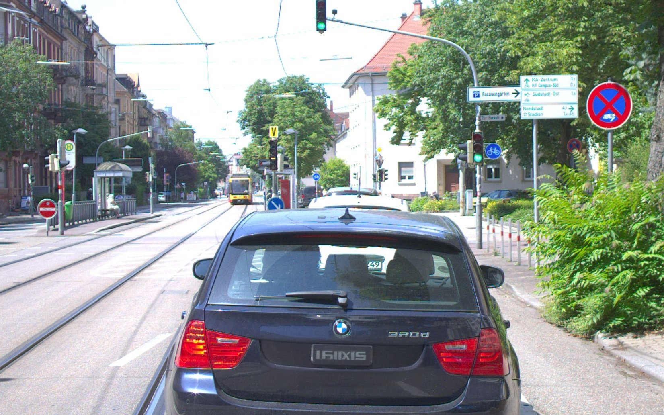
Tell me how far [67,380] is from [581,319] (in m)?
7.10

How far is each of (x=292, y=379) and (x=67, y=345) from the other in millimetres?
7806

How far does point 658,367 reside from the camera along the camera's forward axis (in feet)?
41.5

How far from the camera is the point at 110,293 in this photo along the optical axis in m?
20.4

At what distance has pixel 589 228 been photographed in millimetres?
15581

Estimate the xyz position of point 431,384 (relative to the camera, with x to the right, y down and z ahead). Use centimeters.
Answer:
(44, 77, 606)

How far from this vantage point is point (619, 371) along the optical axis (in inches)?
495

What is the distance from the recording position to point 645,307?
14.8 meters

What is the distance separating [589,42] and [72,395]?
34.4 metres

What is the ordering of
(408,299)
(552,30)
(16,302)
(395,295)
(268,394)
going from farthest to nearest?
(552,30), (16,302), (408,299), (395,295), (268,394)

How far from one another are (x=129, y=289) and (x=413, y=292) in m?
14.6

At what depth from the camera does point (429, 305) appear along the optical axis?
631 cm

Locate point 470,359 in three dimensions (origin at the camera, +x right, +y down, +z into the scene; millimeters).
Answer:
(618, 671, 6123)

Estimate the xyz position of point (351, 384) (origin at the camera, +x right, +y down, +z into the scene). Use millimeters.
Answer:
(89, 782, 6135)

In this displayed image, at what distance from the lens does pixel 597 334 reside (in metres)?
15.0

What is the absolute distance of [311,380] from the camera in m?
6.23

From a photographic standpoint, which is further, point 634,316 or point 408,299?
point 634,316

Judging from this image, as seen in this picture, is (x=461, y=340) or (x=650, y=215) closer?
(x=461, y=340)

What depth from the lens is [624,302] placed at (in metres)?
14.7

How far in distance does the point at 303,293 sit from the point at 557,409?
3.27 metres

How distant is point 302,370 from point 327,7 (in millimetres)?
30093

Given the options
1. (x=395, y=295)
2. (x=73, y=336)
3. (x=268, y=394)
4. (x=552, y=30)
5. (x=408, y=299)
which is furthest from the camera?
(x=552, y=30)

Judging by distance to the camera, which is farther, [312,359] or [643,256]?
[643,256]
